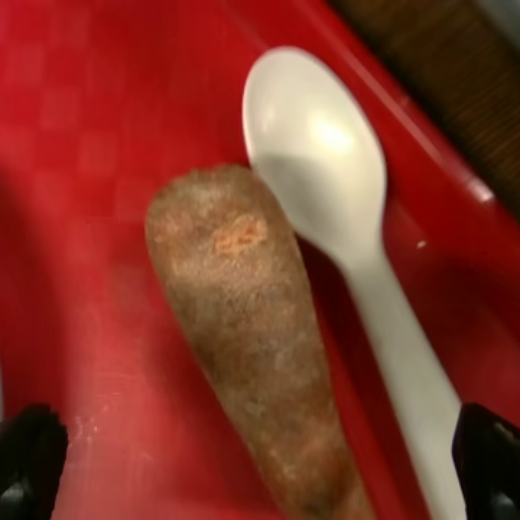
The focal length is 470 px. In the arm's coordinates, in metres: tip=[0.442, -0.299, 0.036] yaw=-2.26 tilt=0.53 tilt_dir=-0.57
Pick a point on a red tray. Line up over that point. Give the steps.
Red tray: at (13, 117)
Spot straight below the gripper: (257, 412)
Offset right in the picture ~ -0.075 m
Offset up in the picture ~ 0.079 m
Picture right, in the arm's axes = (cos(yaw), sin(yaw)) = (cos(-2.26), sin(-2.26)) = (-0.636, -0.772)
Picture up, in the arm's axes = (-sin(yaw), cos(yaw)) = (0.772, -0.636)
Move = offset right * picture right + offset up * picture up = -0.075 * (-0.636, -0.772) + 0.079 * (0.772, -0.636) = (0.109, 0.008) m
New position = tip + move = (0.442, -0.299) + (0.109, 0.008) = (0.551, -0.291) m
Length of the move = sqrt(0.109**2 + 0.008**2) = 0.109 m
Lined up before the move (within 0.02 m)? 0.109 >= 0.02, so no
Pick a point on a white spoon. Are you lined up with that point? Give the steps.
White spoon: at (331, 159)
Spot straight below the gripper: (257, 412)
Offset right in the picture ~ 0.018 m
Offset up in the picture ~ 0.063 m
Picture right, in the arm's axes = (cos(yaw), sin(yaw)) = (cos(-2.26), sin(-2.26)) = (-0.636, -0.772)
Picture up, in the arm's axes = (-sin(yaw), cos(yaw)) = (0.772, -0.636)
Move = offset right * picture right + offset up * picture up = 0.018 * (-0.636, -0.772) + 0.063 * (0.772, -0.636) = (0.037, -0.054) m
New position = tip + move = (0.442, -0.299) + (0.037, -0.054) = (0.479, -0.353) m
Length of the move = sqrt(0.037**2 + (-0.054)**2) = 0.065 m
Lined up (within 0.02 m)? 0.065 >= 0.02, so no
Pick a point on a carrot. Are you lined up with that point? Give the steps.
Carrot: at (252, 332)
Spot straight below the gripper: (257, 412)
Offset right in the picture ~ -0.001 m
Offset up in the picture ~ 0.019 m
Picture right, in the arm's axes = (cos(yaw), sin(yaw)) = (cos(-2.26), sin(-2.26)) = (-0.636, -0.772)
Picture up, in the arm's axes = (-sin(yaw), cos(yaw)) = (0.772, -0.636)
Move = offset right * picture right + offset up * picture up = -0.001 * (-0.636, -0.772) + 0.019 * (0.772, -0.636) = (0.015, -0.011) m
New position = tip + move = (0.442, -0.299) + (0.015, -0.011) = (0.457, -0.310) m
Length of the move = sqrt(0.015**2 + (-0.011)**2) = 0.019 m
Lined up (within 0.02 m)? 0.019 < 0.02, so yes
